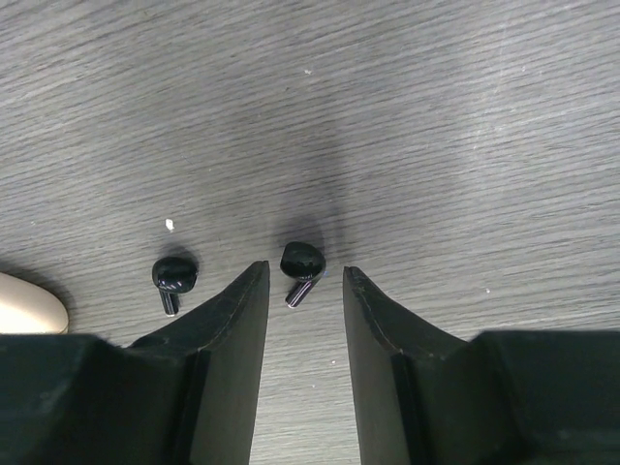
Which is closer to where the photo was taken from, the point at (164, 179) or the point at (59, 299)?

the point at (164, 179)

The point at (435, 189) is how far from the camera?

13.9 cm

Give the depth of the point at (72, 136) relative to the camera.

14.3 cm

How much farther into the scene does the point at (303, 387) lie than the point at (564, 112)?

6.1 cm

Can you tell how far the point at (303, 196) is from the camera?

14.5 cm

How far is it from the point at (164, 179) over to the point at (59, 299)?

8.5 cm

